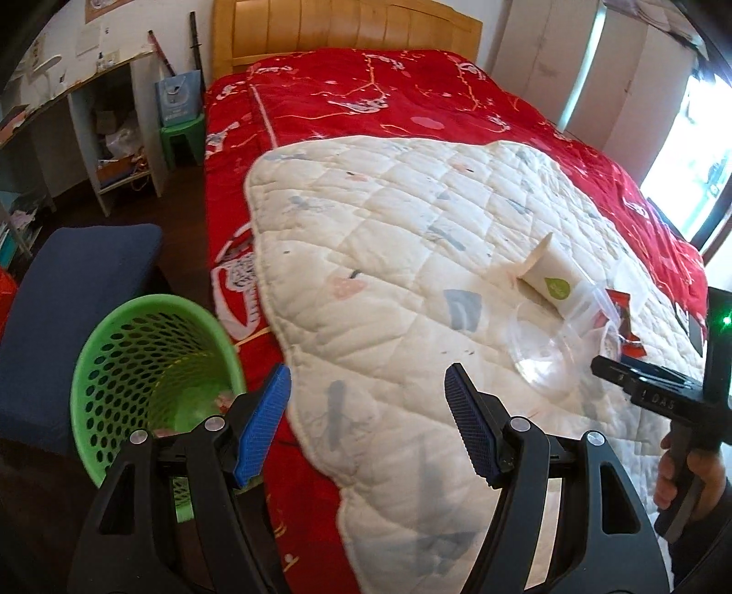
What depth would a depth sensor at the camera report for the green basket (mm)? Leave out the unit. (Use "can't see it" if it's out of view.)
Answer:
337
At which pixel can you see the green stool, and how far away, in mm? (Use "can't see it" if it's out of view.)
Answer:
(x=185, y=129), 1047 millimetres
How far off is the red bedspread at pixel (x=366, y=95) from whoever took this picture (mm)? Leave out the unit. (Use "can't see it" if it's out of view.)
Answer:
727
